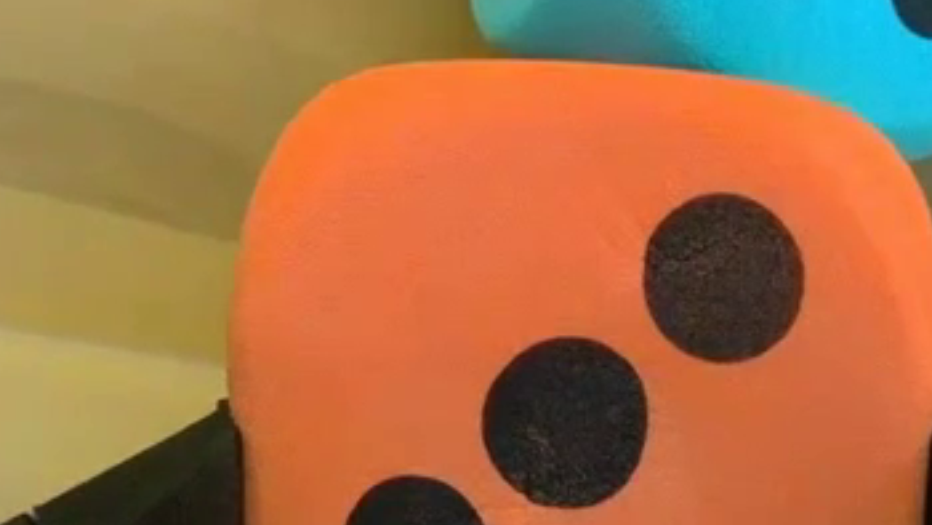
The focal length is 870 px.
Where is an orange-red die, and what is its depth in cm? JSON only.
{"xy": [584, 353], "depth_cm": 9.1}
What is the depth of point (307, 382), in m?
0.092
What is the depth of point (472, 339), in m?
0.091
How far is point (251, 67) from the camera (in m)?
0.178
